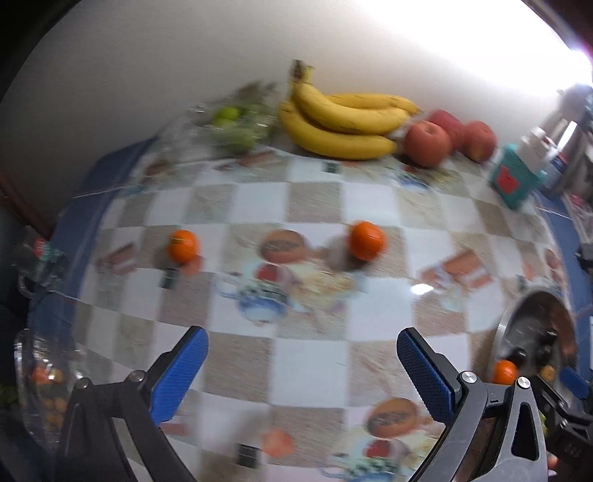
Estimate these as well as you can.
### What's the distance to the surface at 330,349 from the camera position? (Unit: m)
0.189 metres

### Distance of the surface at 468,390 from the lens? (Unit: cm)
5.4 centimetres

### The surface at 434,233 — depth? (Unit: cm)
23.3 centimetres

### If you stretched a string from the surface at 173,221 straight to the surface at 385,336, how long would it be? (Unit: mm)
279 millimetres

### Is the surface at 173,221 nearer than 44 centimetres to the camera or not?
yes

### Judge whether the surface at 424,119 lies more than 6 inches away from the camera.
yes

